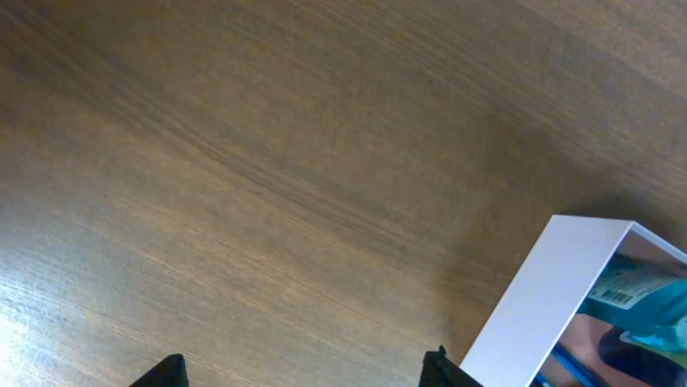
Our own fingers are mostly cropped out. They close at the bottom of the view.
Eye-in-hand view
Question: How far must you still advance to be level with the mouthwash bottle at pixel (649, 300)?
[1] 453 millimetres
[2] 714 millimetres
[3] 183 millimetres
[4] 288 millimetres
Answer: [3]

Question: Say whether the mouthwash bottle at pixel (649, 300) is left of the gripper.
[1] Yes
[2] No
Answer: [2]

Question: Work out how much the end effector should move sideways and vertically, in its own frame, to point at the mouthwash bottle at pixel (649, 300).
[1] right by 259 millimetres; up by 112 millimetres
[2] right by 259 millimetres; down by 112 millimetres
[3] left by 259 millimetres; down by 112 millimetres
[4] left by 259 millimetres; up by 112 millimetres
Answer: [2]

